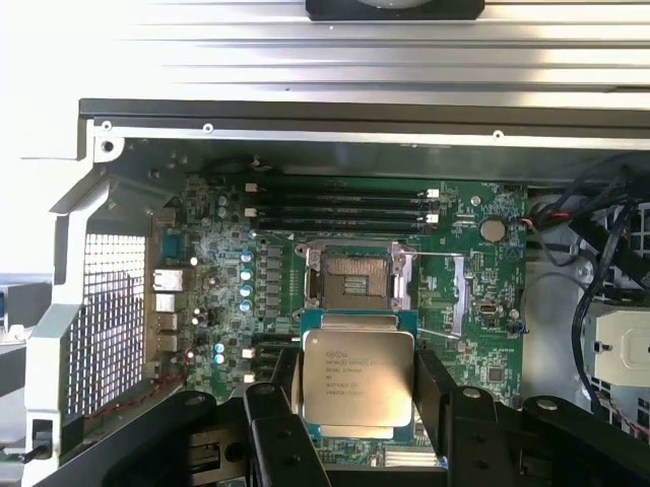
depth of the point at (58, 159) 19.7 cm.
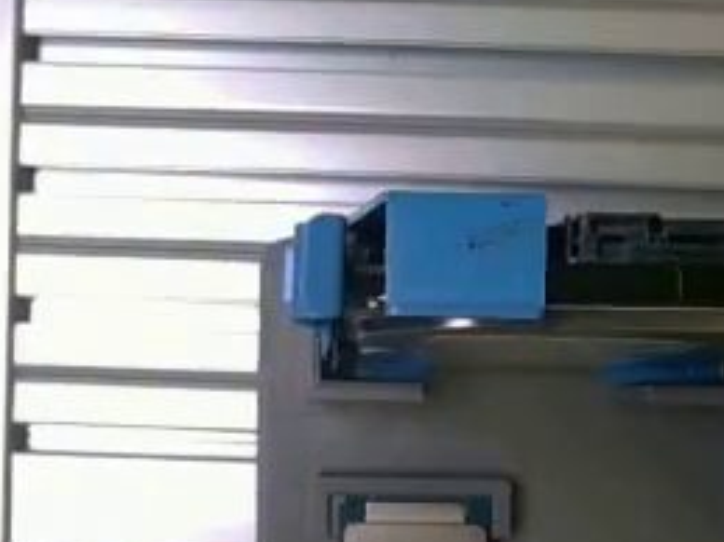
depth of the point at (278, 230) 34.3 cm.
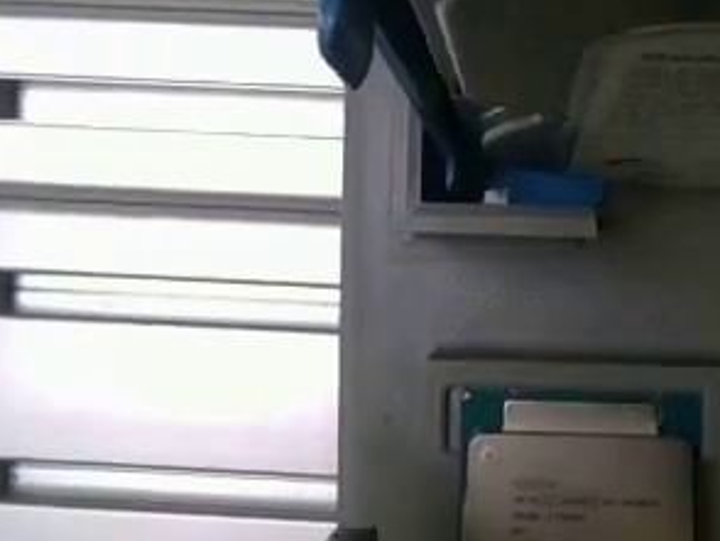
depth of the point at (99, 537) 21.1 cm.
